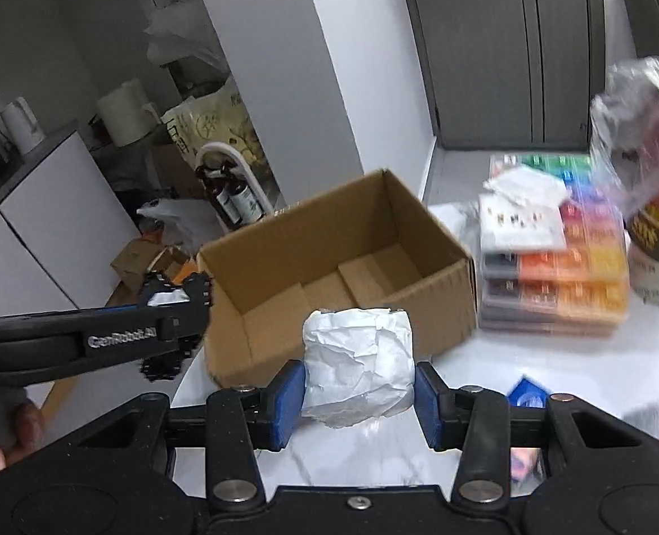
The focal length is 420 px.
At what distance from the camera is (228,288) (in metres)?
0.42

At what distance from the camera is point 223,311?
38.9 cm

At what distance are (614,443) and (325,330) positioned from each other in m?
0.10

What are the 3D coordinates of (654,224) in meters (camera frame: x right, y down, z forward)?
(0.266, -0.036, 0.269)

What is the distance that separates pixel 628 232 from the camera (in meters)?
0.31

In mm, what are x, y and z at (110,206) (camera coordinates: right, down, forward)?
(-962, -263, 1645)

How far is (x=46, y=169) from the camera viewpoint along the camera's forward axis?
1.33 metres

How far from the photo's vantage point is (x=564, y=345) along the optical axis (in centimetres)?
31.9

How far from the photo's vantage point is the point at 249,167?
1075 millimetres

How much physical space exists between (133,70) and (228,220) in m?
1.30

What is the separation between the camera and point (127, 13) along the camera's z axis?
159.2cm

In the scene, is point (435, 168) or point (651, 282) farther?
point (435, 168)

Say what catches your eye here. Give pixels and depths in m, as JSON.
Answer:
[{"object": "open cardboard box", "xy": [341, 257], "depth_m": 0.446}]

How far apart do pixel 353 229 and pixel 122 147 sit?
167.1 centimetres

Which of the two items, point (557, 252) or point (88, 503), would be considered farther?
point (557, 252)

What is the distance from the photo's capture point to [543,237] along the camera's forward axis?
323 millimetres

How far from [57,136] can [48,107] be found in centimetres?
44.0

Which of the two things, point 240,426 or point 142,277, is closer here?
point 240,426
